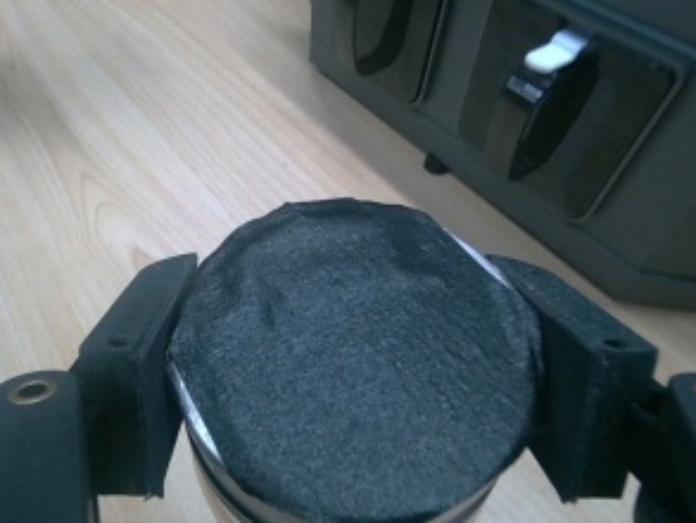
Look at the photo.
**Along the viewing direction, how far away is the point at (x=58, y=74)?**
42.1 cm

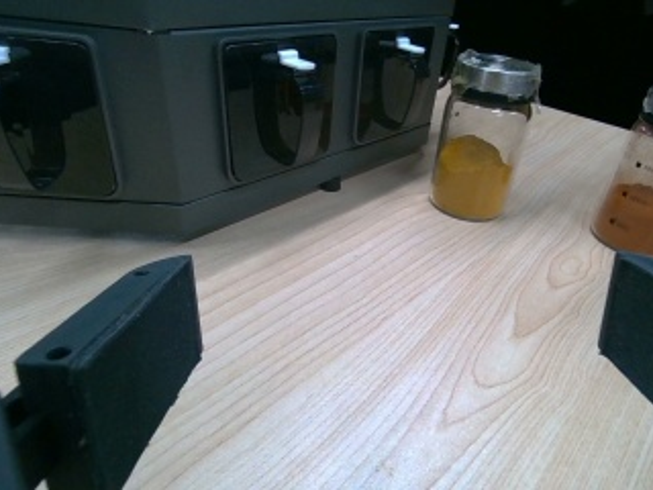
**Along the viewing direction, how far away is the silver lid at (x=498, y=74)?**
27.3 cm

